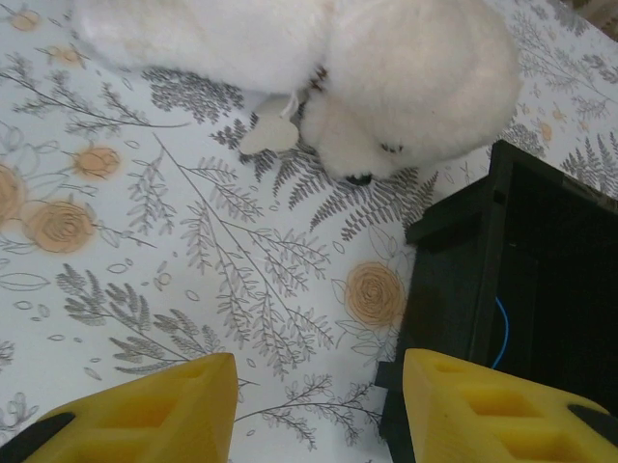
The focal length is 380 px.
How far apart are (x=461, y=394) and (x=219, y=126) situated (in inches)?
8.03

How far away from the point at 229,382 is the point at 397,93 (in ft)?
0.419

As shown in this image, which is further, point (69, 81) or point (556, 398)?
point (69, 81)

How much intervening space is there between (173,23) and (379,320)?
0.654 ft

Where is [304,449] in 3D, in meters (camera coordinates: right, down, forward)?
(-0.004, 0.113, 0.195)

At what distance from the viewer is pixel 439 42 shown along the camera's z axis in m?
0.149

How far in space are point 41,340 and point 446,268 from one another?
0.664 feet

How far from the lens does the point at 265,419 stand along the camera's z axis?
0.632 feet

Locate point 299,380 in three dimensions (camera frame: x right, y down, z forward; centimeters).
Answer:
(-0.7, 8.0, 20.3)

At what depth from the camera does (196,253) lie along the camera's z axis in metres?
0.205

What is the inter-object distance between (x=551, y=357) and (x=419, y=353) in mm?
202

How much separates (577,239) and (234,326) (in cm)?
21.6

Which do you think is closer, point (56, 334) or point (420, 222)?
point (56, 334)

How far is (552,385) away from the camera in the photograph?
22.7 centimetres

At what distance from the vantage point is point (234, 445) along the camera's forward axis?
0.185 meters

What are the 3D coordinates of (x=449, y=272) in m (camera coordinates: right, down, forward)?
(0.072, 0.021, 0.198)

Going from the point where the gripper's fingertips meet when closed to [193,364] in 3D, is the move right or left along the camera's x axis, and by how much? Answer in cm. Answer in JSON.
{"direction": "left", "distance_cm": 2.9}

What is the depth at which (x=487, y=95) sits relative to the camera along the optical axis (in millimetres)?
179

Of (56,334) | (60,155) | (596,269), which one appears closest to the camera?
(56,334)

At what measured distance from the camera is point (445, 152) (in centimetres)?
20.1

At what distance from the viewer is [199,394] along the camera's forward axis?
0.231ft

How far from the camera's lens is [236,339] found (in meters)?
0.199

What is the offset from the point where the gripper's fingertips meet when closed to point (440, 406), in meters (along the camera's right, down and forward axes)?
(0.022, -0.002, -0.025)

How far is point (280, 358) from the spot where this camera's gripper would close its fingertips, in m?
0.116

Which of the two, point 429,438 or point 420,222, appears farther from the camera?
point 420,222

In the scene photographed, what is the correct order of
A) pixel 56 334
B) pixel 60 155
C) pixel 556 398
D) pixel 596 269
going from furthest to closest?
pixel 596 269 > pixel 60 155 > pixel 56 334 > pixel 556 398

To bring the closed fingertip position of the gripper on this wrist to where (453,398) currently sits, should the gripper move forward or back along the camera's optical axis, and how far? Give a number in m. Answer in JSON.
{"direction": "back", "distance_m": 0.027}
